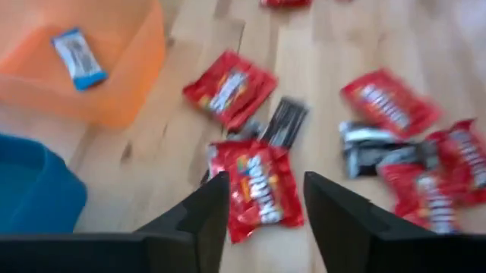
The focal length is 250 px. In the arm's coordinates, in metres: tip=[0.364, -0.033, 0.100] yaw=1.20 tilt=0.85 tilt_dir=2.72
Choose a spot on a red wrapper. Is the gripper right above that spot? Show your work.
Red wrapper: pixel (257, 189)
Going straight down, the gripper lands at: (252, 221)
Offset right in the image: about 0.003 m
Offset up in the image: about 0.025 m
Image right, in the arm's axes = (cos(yaw), sin(yaw)) = (cos(1.20), sin(1.20)) = (0.362, 0.932)
Image up, in the arm's axes = (-sin(yaw), cos(yaw)) = (-0.932, 0.362)
Move = offset right * image right + offset up * image up = 0.003 * (0.362, 0.932) + 0.025 * (-0.932, 0.362) = (-0.022, 0.012) m
Goal = tip + move = (0.364, -0.033) + (-0.022, 0.012) = (0.342, -0.021) m
Length of the move = sqrt((-0.022)^2 + 0.012^2) = 0.025 m
Lined up (within 0.02 m)? 0.025 >= 0.02, so no
